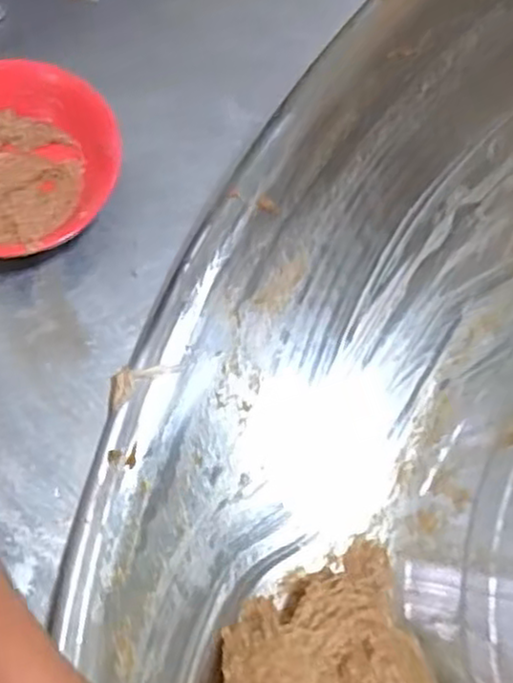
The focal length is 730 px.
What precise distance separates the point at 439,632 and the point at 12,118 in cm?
46.6

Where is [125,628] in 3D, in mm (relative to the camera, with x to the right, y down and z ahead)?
(-80, 165, 452)

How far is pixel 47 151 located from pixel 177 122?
0.114 meters

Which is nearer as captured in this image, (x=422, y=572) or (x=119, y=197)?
(x=422, y=572)

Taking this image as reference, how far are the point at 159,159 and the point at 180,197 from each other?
38 millimetres

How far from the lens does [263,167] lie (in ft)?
1.662

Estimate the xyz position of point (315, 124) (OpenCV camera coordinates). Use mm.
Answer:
(40, -150, 495)

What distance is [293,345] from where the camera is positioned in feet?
1.773

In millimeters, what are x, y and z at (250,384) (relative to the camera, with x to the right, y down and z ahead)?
(-7, 27, 533)

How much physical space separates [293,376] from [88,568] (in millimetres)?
190

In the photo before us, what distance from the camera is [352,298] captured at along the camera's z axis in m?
0.547

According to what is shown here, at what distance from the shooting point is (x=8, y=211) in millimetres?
536

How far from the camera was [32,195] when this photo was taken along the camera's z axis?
54.6cm

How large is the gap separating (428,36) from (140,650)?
0.411 m

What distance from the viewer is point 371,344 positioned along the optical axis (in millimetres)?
550

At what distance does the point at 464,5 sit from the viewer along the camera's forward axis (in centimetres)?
44.7

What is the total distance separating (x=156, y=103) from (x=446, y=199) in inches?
9.89

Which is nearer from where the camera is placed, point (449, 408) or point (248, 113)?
point (449, 408)

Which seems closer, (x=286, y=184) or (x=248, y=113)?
(x=286, y=184)

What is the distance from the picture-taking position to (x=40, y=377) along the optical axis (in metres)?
0.528

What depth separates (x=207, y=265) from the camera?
513mm
